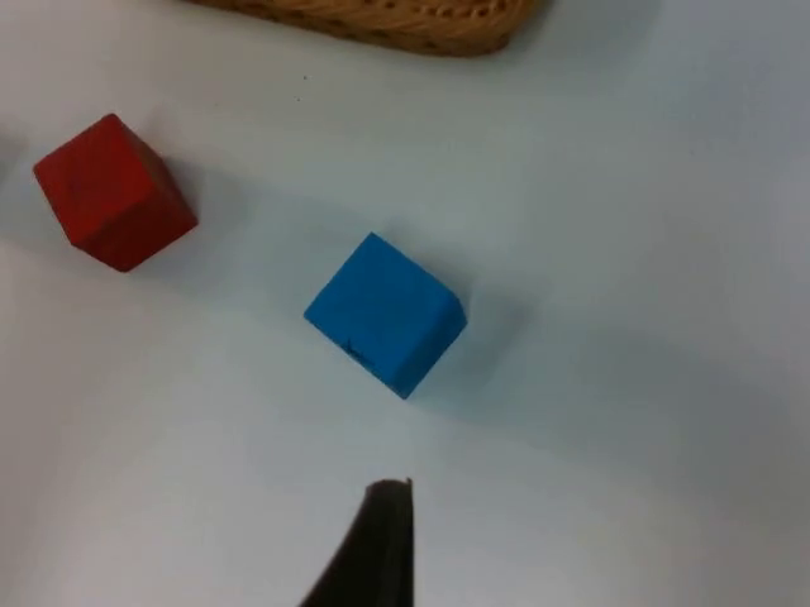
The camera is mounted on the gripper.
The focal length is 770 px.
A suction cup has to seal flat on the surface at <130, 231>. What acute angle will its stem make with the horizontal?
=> 1°
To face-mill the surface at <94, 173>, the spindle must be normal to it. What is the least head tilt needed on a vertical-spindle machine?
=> 1°
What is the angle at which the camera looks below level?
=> 72°
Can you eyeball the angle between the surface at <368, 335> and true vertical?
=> 89°
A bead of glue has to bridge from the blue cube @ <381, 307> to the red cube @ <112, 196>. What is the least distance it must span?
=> 97 millimetres
